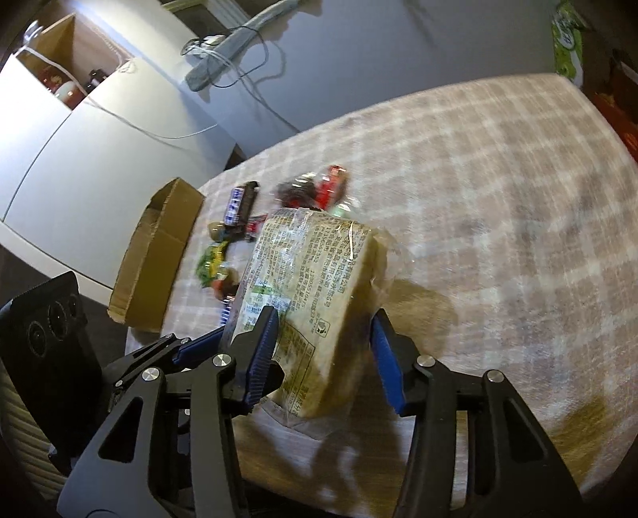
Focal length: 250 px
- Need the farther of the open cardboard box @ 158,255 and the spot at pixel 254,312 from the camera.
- The open cardboard box @ 158,255 is further away.
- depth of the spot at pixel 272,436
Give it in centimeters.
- That's 15.2 cm.
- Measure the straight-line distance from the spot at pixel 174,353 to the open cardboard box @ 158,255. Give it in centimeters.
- I get 23.5 cm.
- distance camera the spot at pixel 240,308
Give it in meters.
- It's roughly 0.146 m from the lens.
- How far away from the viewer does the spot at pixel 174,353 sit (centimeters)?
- 13.6 cm from the camera.
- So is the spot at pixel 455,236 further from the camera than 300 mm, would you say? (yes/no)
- No.
